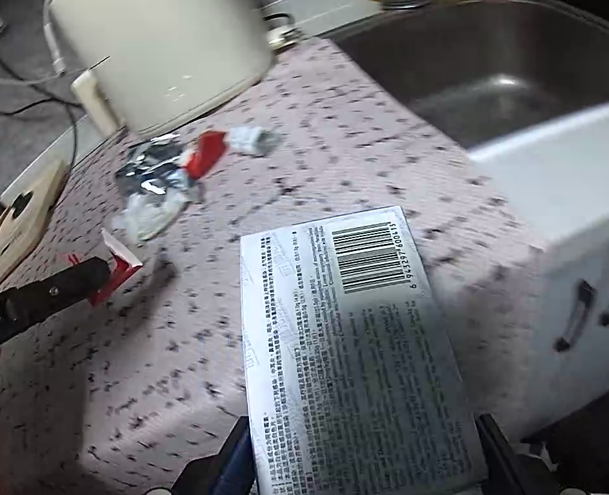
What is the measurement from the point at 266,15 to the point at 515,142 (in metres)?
0.52

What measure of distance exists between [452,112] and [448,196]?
0.38 meters

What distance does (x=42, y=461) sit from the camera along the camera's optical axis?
0.23m

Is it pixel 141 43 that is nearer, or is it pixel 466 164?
pixel 466 164

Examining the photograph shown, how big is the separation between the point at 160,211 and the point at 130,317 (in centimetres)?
9.7

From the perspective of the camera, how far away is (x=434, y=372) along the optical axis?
11.1 centimetres

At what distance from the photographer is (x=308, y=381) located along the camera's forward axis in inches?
4.59

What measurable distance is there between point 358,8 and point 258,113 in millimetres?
322

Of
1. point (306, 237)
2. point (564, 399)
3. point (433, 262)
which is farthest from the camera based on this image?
point (564, 399)

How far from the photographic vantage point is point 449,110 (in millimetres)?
549

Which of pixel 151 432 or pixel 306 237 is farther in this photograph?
pixel 151 432

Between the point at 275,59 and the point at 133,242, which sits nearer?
the point at 133,242

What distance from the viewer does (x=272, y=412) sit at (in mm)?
112

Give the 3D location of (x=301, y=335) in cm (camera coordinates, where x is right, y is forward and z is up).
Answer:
(-0.1, 12.7, -2.8)

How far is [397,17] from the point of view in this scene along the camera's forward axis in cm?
49.6

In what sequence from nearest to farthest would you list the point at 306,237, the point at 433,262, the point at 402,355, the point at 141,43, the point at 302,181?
the point at 402,355 → the point at 306,237 → the point at 433,262 → the point at 302,181 → the point at 141,43

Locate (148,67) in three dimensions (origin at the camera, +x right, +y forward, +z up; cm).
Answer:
(-18.2, 39.7, 21.0)

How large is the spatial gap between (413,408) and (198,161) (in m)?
0.32

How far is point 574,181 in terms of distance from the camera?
20.9cm

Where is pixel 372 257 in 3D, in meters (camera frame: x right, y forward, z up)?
(0.024, 0.140, -0.003)

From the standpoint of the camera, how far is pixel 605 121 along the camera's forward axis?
0.23 metres

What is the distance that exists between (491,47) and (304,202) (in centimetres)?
45.4

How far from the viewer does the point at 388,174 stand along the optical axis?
10.26 inches
